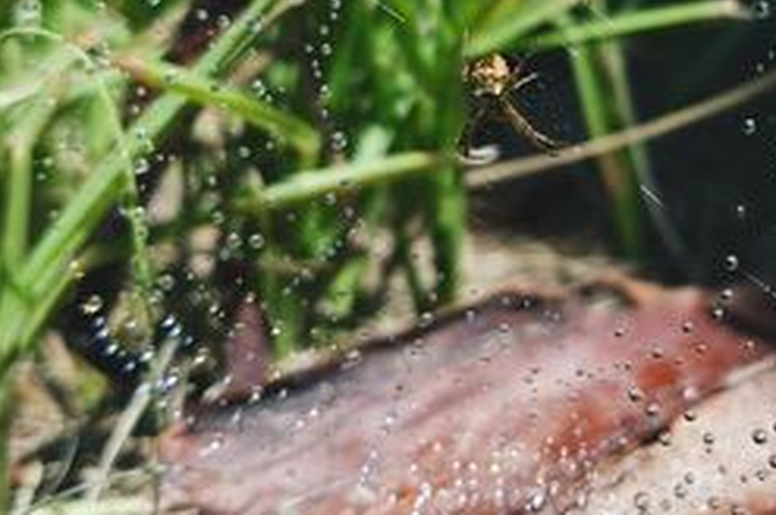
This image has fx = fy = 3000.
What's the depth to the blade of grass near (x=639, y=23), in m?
Around 0.33 m
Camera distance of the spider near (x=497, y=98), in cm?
Around 31 cm
